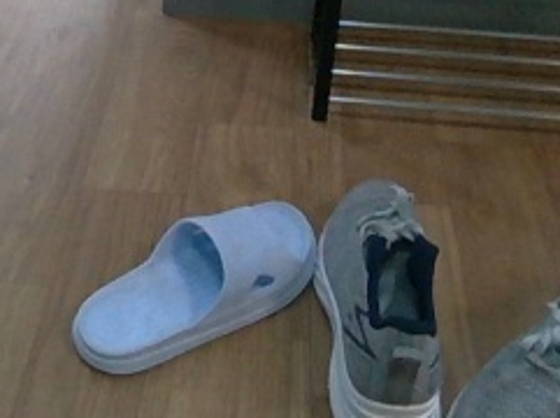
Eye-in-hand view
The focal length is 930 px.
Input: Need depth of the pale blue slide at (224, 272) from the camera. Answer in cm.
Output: Approximately 72.0 centimetres.
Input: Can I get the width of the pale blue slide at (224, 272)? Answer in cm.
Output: Probably around 9.2 centimetres.
